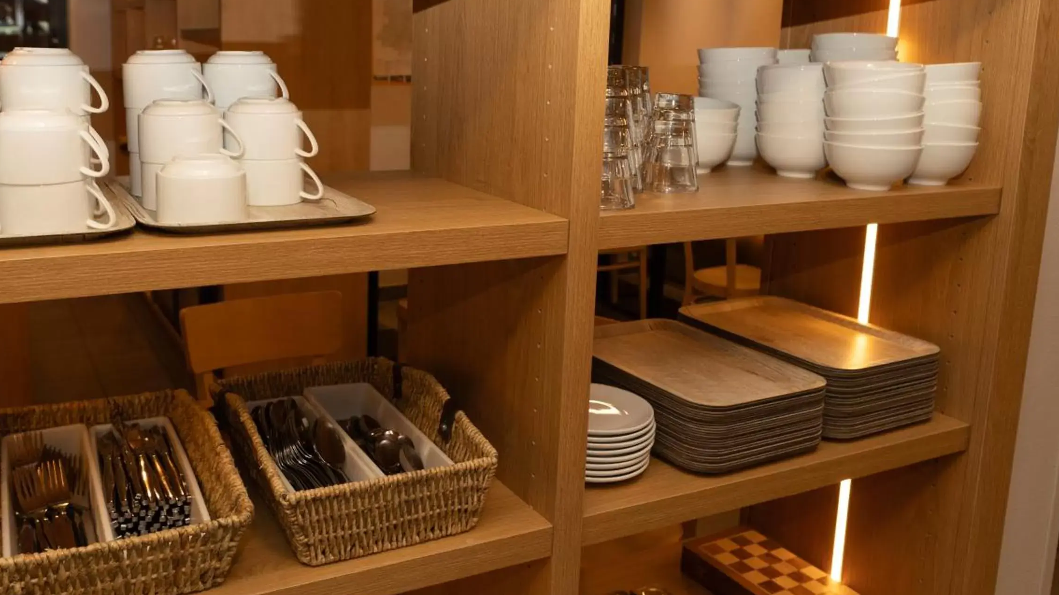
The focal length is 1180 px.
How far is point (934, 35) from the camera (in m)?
1.477
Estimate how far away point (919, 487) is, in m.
1.526
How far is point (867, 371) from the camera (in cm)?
137.6
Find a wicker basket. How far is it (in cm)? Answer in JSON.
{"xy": [372, 498], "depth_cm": 108.0}
